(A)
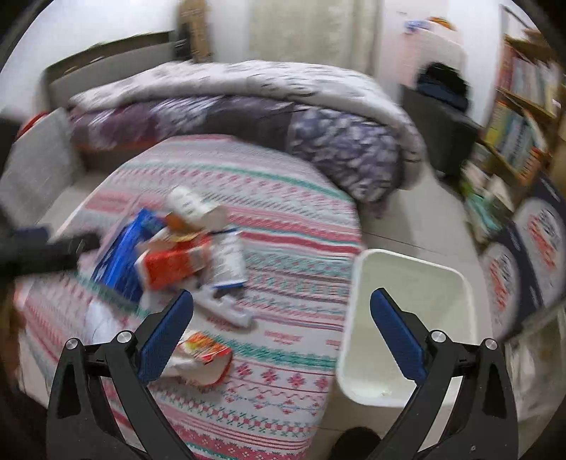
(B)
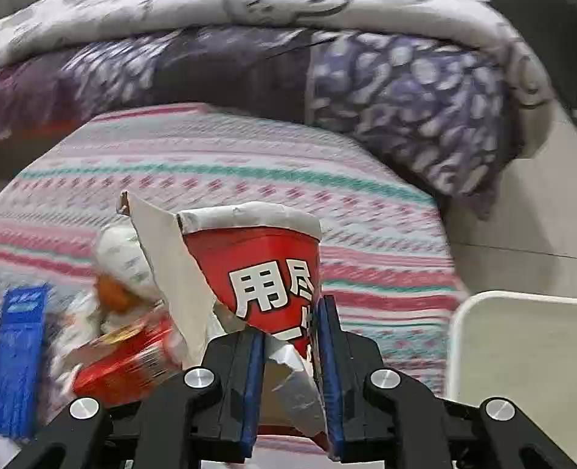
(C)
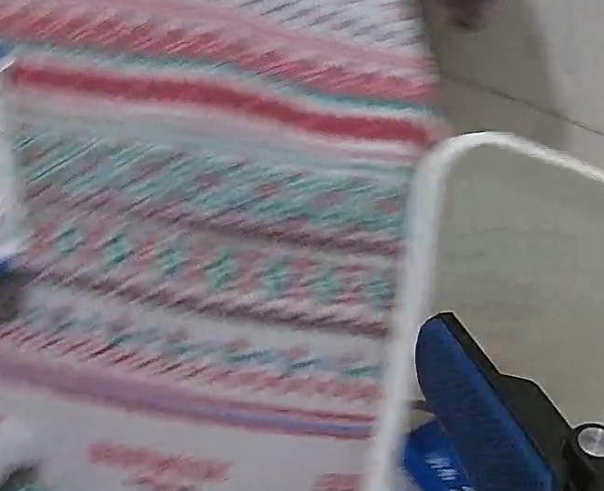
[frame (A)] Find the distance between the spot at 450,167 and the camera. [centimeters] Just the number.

88.9

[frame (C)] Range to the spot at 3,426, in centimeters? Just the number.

15.7

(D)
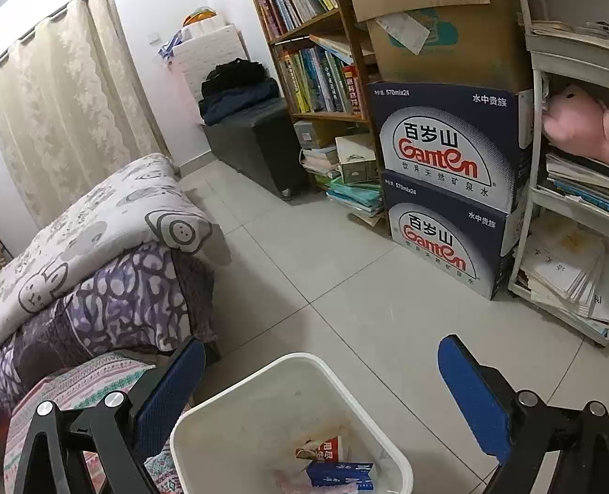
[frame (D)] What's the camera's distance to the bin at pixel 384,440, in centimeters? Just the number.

21.3

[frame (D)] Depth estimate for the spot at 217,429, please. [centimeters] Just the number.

29.9

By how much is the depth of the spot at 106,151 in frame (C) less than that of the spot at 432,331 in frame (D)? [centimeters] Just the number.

37.0

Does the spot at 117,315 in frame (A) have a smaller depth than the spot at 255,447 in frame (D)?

yes

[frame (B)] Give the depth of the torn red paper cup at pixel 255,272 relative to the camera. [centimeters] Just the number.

11.3

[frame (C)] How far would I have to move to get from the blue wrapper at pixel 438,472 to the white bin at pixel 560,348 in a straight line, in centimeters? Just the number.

12.6

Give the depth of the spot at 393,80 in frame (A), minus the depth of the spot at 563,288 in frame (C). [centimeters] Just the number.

139.6

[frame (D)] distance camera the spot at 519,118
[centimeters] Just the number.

32.5

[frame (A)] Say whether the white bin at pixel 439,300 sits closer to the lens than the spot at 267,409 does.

no

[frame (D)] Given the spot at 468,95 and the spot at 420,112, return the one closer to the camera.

spot at 468,95

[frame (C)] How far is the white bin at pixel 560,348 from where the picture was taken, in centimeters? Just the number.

34.8

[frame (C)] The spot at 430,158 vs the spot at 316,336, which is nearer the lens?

spot at 316,336

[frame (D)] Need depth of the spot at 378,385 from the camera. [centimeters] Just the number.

51.7

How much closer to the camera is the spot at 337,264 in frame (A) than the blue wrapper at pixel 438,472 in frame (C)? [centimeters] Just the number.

10.6

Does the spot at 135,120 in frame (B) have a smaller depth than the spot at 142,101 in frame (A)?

yes

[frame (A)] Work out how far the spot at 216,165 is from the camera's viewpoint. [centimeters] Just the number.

42.8

